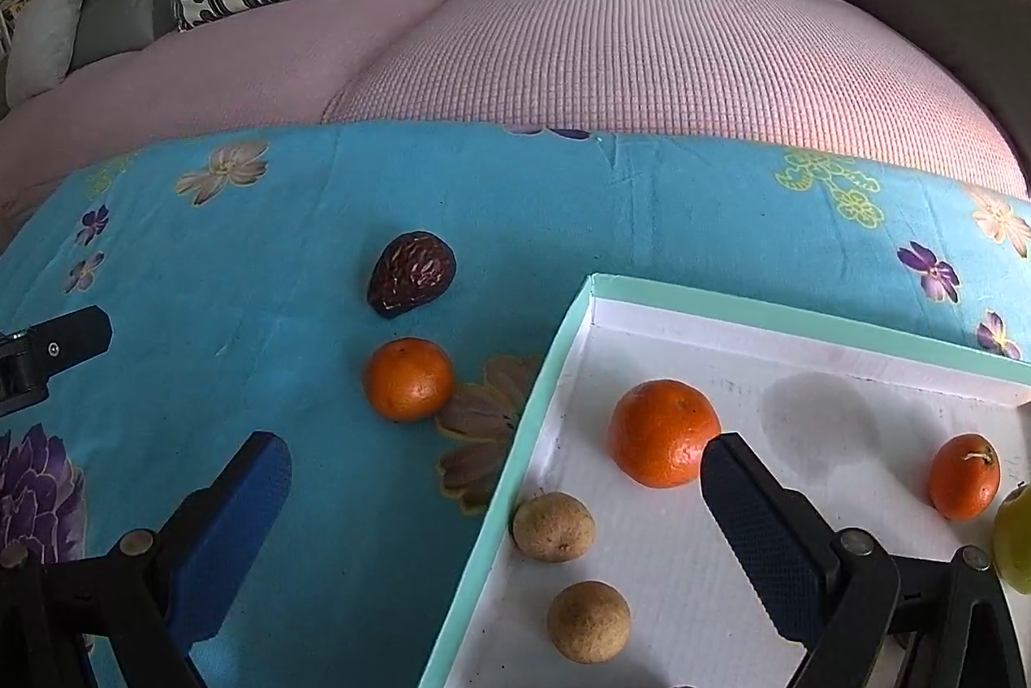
A pointer held at the large orange at x=663, y=424 should indicate the small orange at x=411, y=373. Which way in the image does it aim horizontally, left or right?

Left.

Which way in the image should the wrinkled dark fruit at x=415, y=270 be dragged so it ends up nearer the large orange at x=663, y=424, right or left?

Right.

A gripper starting at the camera moves straight at a fixed speed. Which of the wrinkled dark fruit at x=415, y=270 or the large orange at x=663, y=424 takes less time to reach?

The large orange.

Would a student be correct in claiming the camera is closer to the wrinkled dark fruit at x=415, y=270 than to the large orange at x=663, y=424?

No.

